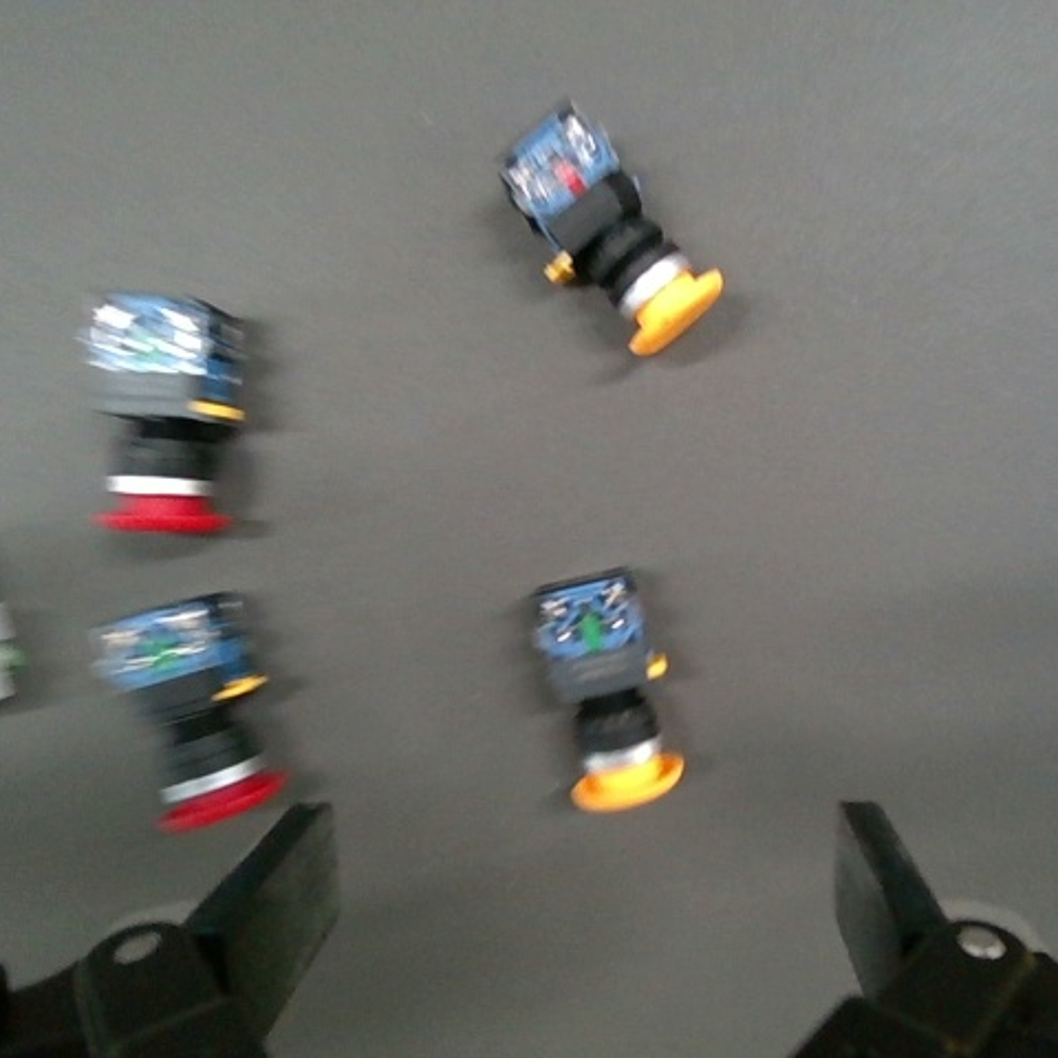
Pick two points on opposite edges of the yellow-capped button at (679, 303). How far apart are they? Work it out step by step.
Actual size ≈ 3.7 cm
Edges: (630, 348), (716, 272)
Apparent size = √((716 − 630)² + (348 − 272)²) = 115 px
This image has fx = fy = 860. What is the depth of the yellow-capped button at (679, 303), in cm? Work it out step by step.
Distance from the camera = focal length × actual size / apparent size = 860 × 3.7 / 115 = 27.7 cm
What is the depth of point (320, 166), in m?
0.298
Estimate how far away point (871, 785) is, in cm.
32.4
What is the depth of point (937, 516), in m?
0.316
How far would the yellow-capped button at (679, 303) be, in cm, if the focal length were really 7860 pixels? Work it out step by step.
Distance from the camera = focal length × actual size / apparent size = 7860 × 3.7 / 115 = 252.9 cm
